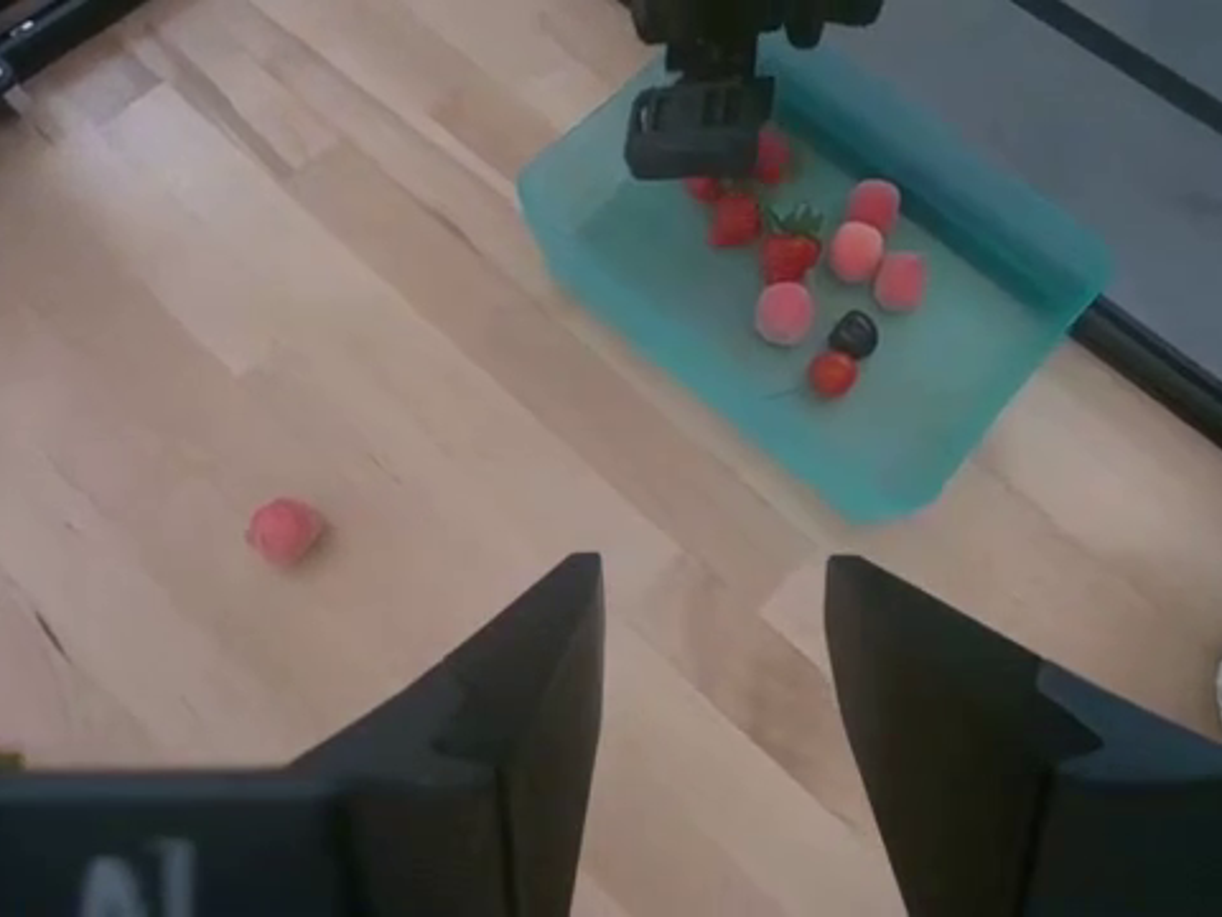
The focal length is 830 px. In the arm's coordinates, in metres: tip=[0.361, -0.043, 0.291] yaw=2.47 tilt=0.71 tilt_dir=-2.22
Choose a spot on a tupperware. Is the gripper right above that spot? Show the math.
Tupperware: at (823, 281)
Where the gripper would land: (693, 721)
Gap right in the image ~ 0.077 m
Gap up in the image ~ 0.240 m
Image right, in the arm's axes = (cos(yaw), sin(yaw)) = (cos(2.47), sin(2.47)) = (-0.783, 0.622)
Image up, in the arm's axes = (-sin(yaw), cos(yaw)) = (-0.622, -0.783)
Move = gap right * image right + gap up * image up = 0.077 * (-0.783, 0.622) + 0.240 * (-0.622, -0.783) = (-0.210, -0.140) m
New position = tip + move = (0.361, -0.043) + (-0.210, -0.140) = (0.151, -0.183) m
Distance to move = sqrt((-0.210)**2 + (-0.140)**2) = 0.252 m
Lined up (within 0.02 m)? 0.252 >= 0.02, so no
